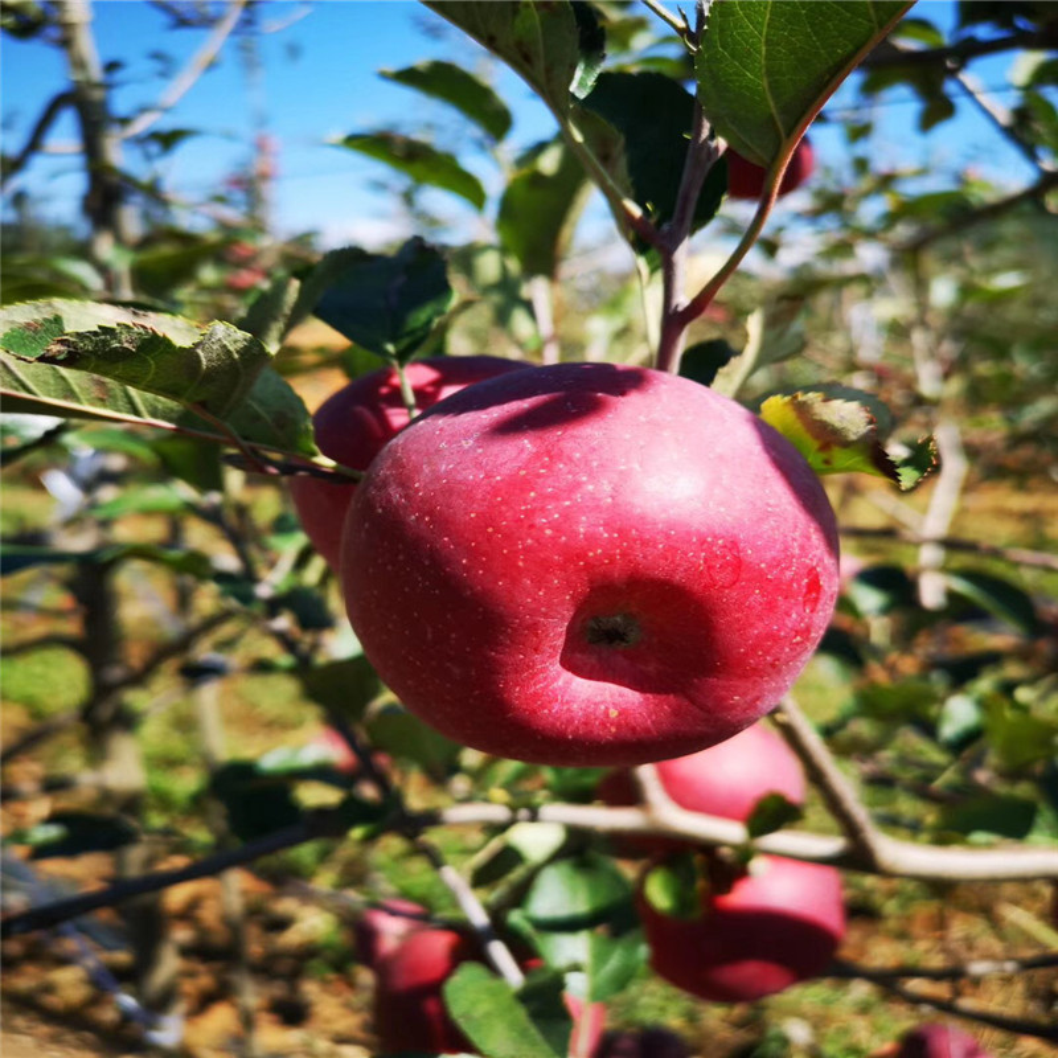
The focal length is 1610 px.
Input: the thin twig at (x=831, y=782) how wide
Report lengths in mm. Digits only.
Output: 6
Input: How wide should I open the fingers to get around the large red apple at (x=587, y=566)? Report lengths in mm. Digits only.
Output: 85
Input: How far back from the lens is the thin twig at (x=831, y=782)? Report lengths in mm. Digits only.
Output: 354
Input: Give me the direct distance from the green leaf at (x=843, y=434) to the thin twig at (x=831, y=782). Report lengths in mm. Digits only.
Output: 98
Input: Tell me which of the large red apple at (x=587, y=566) and the large green leaf at (x=655, y=140) sits nearer to the lens.
Output: large red apple
